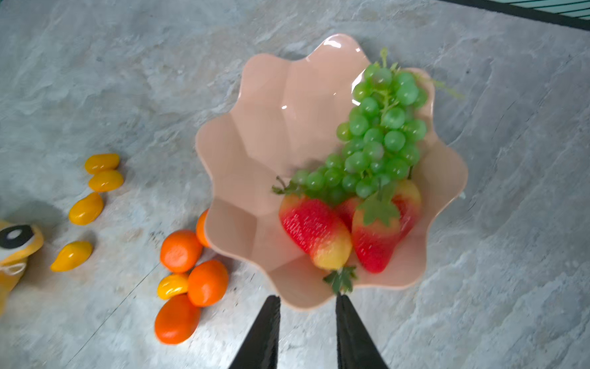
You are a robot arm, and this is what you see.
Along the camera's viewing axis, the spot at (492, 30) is twenty-nine centimetres out.
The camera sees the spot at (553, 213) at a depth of twenty-three centimetres.
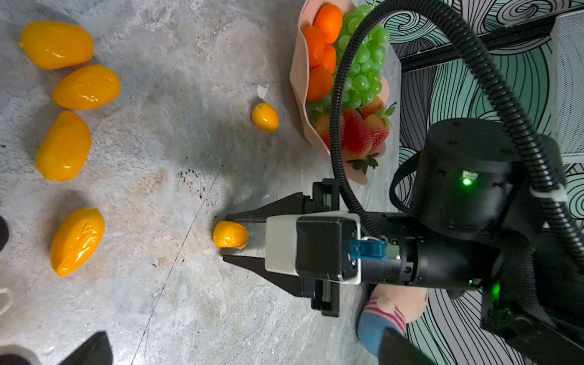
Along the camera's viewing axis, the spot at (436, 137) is twenty-one centimetres out.
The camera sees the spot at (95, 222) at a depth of fifteen centimetres.
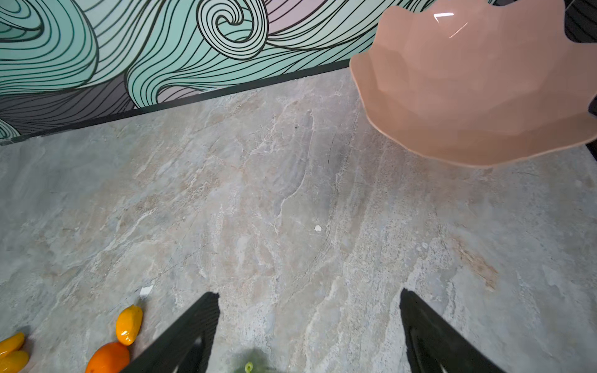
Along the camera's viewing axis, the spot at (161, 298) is twenty-seven centimetres out.
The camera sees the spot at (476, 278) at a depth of twenty-one centimetres.
